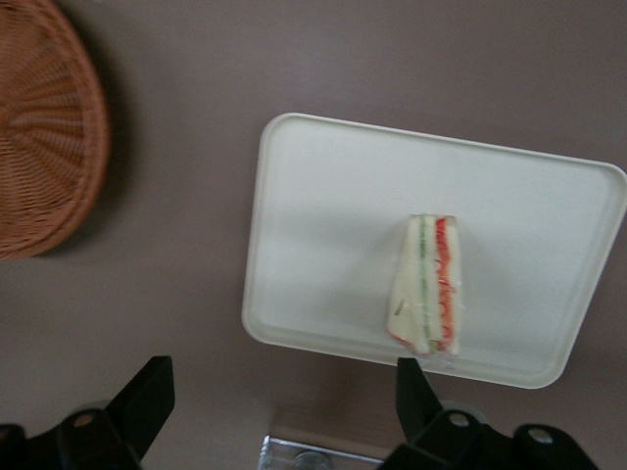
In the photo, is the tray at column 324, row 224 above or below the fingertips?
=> above
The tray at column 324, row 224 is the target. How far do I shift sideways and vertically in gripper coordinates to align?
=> right: 2.3 cm, up: 2.6 cm
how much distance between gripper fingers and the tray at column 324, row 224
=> 26.7 cm
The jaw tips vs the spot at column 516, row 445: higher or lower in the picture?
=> higher
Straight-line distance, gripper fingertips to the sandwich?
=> 23.7 cm
